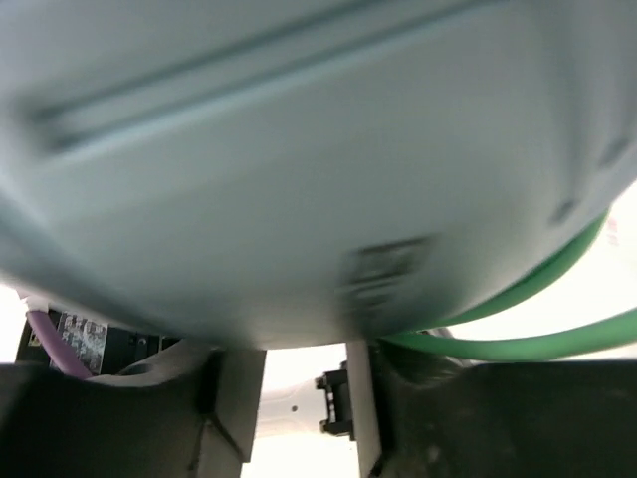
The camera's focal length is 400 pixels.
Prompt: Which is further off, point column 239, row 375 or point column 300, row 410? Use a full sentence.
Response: Depth comparison of point column 239, row 375 and point column 300, row 410: the farther is point column 300, row 410.

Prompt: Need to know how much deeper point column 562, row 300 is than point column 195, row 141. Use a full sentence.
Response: Seen from the camera, point column 562, row 300 lies further off than point column 195, row 141 by about 18.7cm.

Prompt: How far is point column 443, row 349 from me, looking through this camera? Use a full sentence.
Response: The scene depth at point column 443, row 349 is 8.6cm.

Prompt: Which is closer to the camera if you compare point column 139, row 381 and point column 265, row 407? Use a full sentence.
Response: Out of point column 139, row 381 and point column 265, row 407, closest to the camera is point column 139, row 381.

